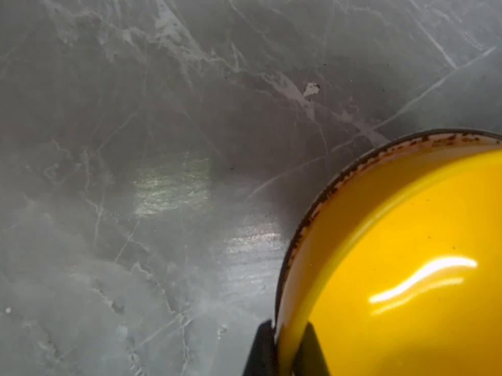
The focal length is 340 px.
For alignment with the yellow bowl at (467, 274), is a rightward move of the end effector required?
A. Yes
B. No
A
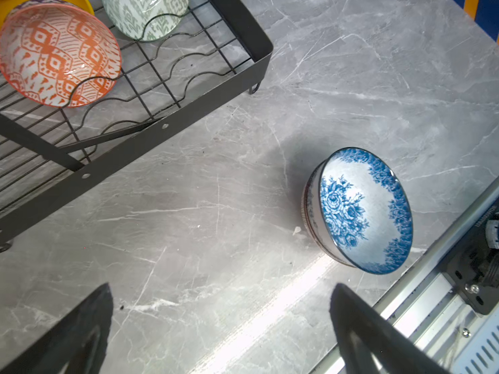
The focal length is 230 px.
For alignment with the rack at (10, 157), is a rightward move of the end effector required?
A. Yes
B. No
B
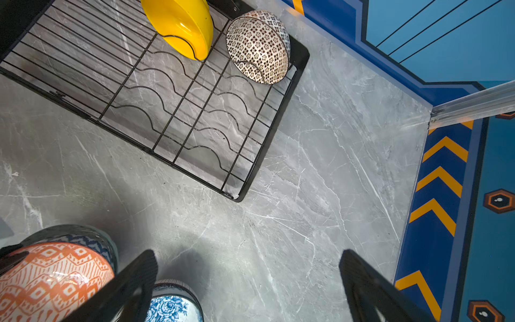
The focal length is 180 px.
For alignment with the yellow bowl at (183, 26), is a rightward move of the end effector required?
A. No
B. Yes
A
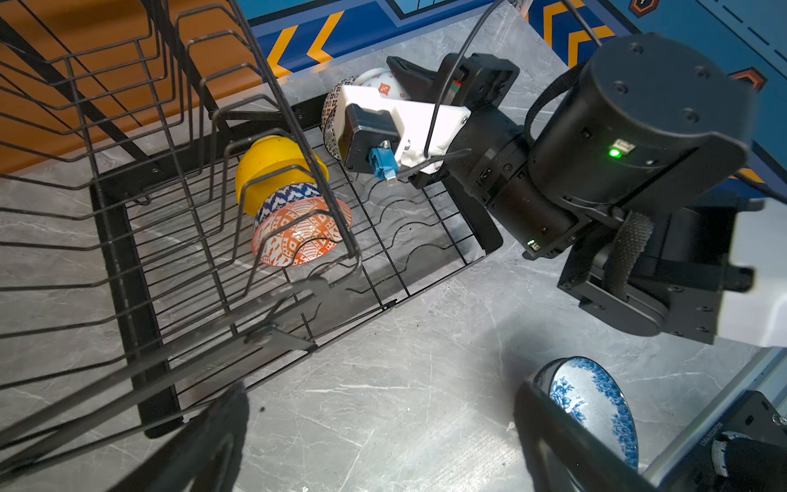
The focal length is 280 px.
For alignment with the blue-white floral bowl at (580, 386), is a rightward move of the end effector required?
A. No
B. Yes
B
